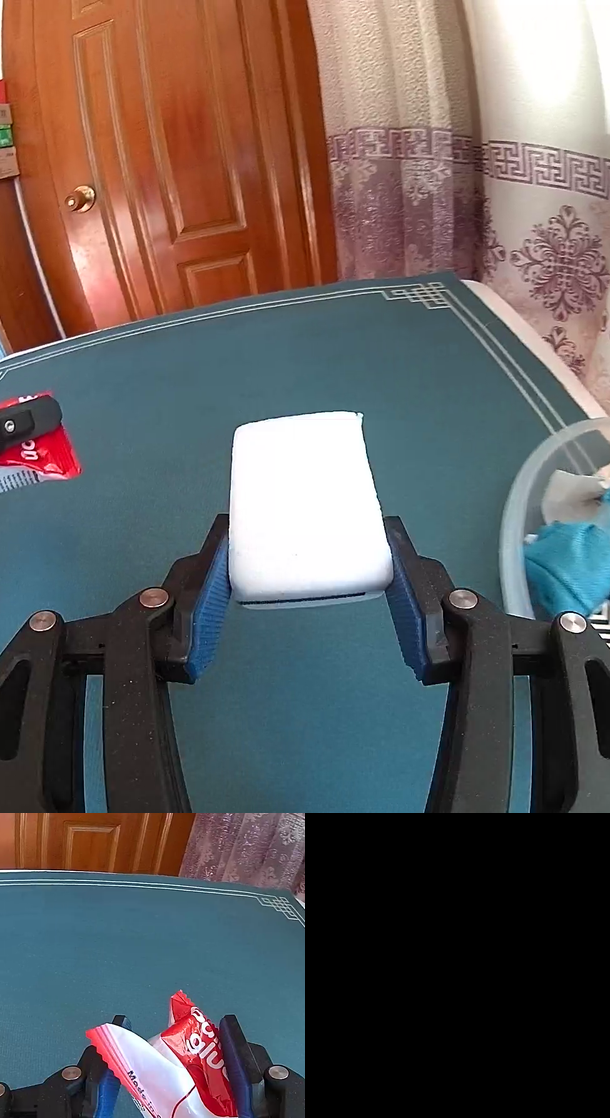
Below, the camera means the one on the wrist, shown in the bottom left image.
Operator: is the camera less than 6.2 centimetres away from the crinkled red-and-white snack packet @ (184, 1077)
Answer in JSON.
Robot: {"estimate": false}
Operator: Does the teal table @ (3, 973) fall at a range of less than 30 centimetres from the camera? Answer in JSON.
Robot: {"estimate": true}
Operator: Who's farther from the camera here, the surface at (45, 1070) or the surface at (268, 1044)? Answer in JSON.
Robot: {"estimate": "surface at (268, 1044)"}
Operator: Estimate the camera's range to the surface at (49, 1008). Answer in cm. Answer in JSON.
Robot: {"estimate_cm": 22.7}
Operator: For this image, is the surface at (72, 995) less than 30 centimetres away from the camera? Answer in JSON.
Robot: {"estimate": true}
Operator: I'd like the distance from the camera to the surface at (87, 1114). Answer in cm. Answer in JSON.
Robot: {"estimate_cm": 6.6}
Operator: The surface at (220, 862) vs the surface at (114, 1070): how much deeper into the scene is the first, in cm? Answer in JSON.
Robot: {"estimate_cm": 48.2}
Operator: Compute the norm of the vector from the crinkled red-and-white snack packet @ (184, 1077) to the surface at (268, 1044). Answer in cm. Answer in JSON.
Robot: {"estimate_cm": 19.0}
